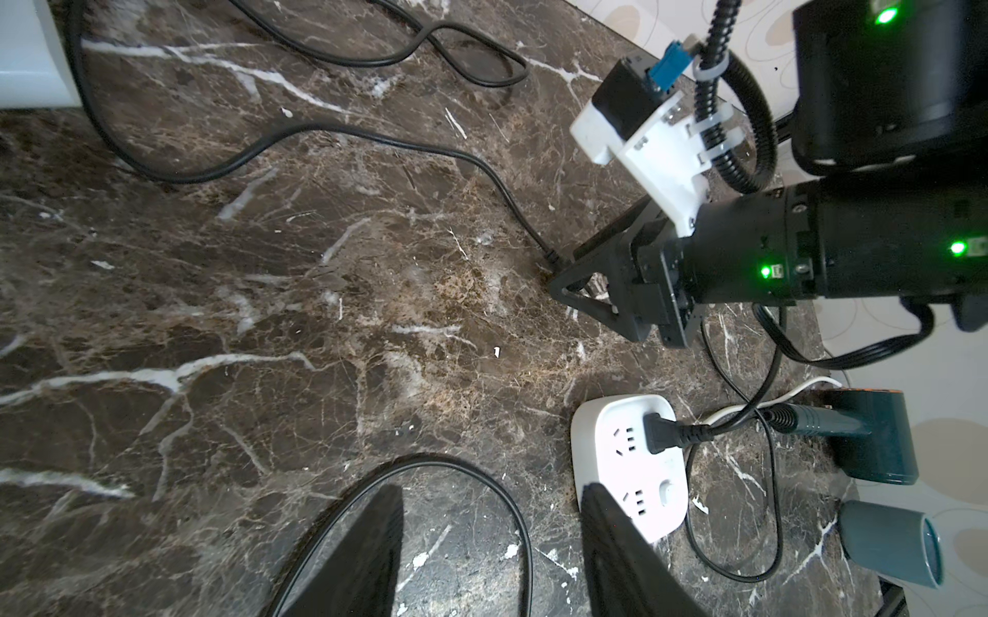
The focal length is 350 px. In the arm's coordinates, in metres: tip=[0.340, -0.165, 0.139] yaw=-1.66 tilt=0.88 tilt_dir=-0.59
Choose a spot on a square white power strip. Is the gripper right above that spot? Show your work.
Square white power strip: pixel (643, 478)
Where the gripper would land: (379, 454)
Offset right in the image: about 0.189 m
Offset up in the image: about -0.023 m
Image right, in the arm's axes = (cos(yaw), sin(yaw)) = (cos(-1.66), sin(-1.66)) = (-0.089, -0.996)
Image up, in the arm's axes = (-sin(yaw), cos(yaw)) = (0.996, -0.089)
Move = offset right * image right + offset up * image up = 0.189 * (-0.089, -0.996) + (-0.023) * (0.996, -0.089) = (-0.040, -0.186) m
Goal = tip + move = (0.340, -0.165) + (-0.040, -0.186) = (0.300, -0.351) m
Distance to move = sqrt((-0.040)^2 + (-0.186)^2) = 0.190 m
Lined up (within 0.02 m)? 0.190 >= 0.02, so no
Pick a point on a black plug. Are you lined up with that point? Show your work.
Black plug: pixel (667, 433)
Where the gripper would land: (379, 454)
Offset right in the image: about 0.205 m
Offset up in the image: about 0.007 m
Image right, in the arm's axes = (cos(yaw), sin(yaw)) = (cos(-1.66), sin(-1.66)) = (-0.089, -0.996)
Image up, in the arm's axes = (-sin(yaw), cos(yaw)) = (0.996, -0.089)
Move = offset right * image right + offset up * image up = 0.205 * (-0.089, -0.996) + 0.007 * (0.996, -0.089) = (-0.011, -0.205) m
Goal = tip + move = (0.340, -0.165) + (-0.011, -0.205) = (0.329, -0.370) m
Distance to move = sqrt((-0.011)^2 + (-0.205)^2) = 0.205 m
Lined up (within 0.02 m)? 0.205 >= 0.02, so no
